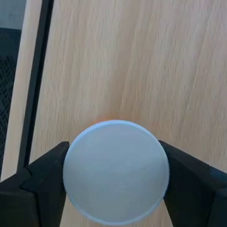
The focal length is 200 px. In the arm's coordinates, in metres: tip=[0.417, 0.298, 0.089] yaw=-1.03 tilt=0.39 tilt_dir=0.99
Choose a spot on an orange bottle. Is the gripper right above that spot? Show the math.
Orange bottle: at (114, 163)
Spot straight below the gripper: (110, 151)
Offset right in the picture: about 0.004 m
Offset up in the picture: about -0.001 m
Picture right, in the arm's axes = (cos(yaw), sin(yaw)) = (cos(-1.03), sin(-1.03)) = (0.515, -0.857)
Picture up, in the arm's axes = (-sin(yaw), cos(yaw)) = (0.857, 0.515)
Move = offset right * picture right + offset up * picture up = 0.004 * (0.515, -0.857) + (-0.001) * (0.857, 0.515) = (0.001, -0.004) m
New position = tip + move = (0.417, 0.298) + (0.001, -0.004) = (0.418, 0.294) m
Length of the move = sqrt(0.001^2 + (-0.004)^2) = 0.004 m
Lined up (within 0.02 m)? 0.004 < 0.02, so yes
